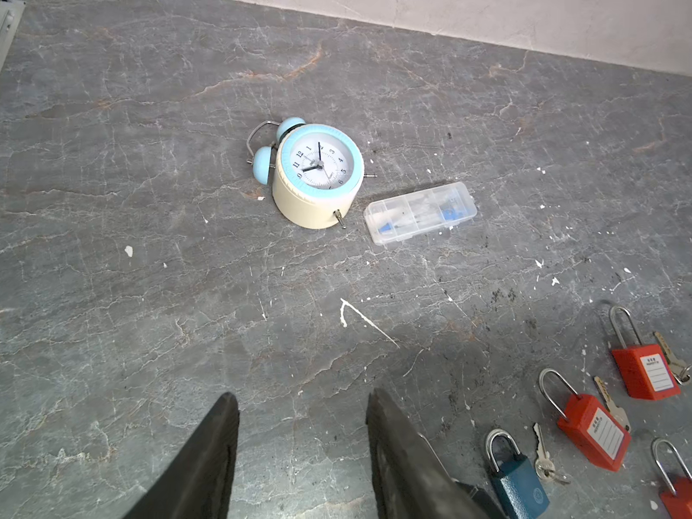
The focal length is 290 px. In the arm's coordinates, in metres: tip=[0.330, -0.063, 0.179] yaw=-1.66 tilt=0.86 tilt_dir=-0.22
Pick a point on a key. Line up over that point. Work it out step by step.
Key: at (617, 411)
Going straight down, the gripper lands at: (271, 389)
Error right in the image ≈ 0.350 m
Error up in the image ≈ -0.026 m
Image right, in the arm's axes = (cos(yaw), sin(yaw)) = (cos(-1.66), sin(-1.66)) = (-0.089, -0.996)
Image up, in the arm's axes = (-sin(yaw), cos(yaw)) = (0.996, -0.089)
Move = error right · image right + error up · image up = 0.350 · (-0.089, -0.996) + (-0.026) · (0.996, -0.089) = (-0.057, -0.346) m
New position = tip + move = (0.330, -0.063) + (-0.057, -0.346) = (0.273, -0.409) m
Length of the move = √((-0.057)² + (-0.346)²) = 0.351 m
Lined up before the move (within 0.02 m)? 0.351 ≥ 0.02, so no
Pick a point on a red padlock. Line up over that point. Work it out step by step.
Red padlock: at (640, 361)
Going straight down, the gripper lands at: (271, 389)
Error right in the image ≈ 0.371 m
Error up in the image ≈ 0.017 m
Image right, in the arm's axes = (cos(yaw), sin(yaw)) = (cos(-1.66), sin(-1.66)) = (-0.089, -0.996)
Image up, in the arm's axes = (-sin(yaw), cos(yaw)) = (0.996, -0.089)
Move = error right · image right + error up · image up = 0.371 · (-0.089, -0.996) + 0.017 · (0.996, -0.089) = (-0.016, -0.371) m
New position = tip + move = (0.330, -0.063) + (-0.016, -0.371) = (0.314, -0.434) m
Length of the move = √((-0.016)² + (-0.371)²) = 0.371 m
Lined up before the move (within 0.02 m)? 0.371 ≥ 0.02, so no
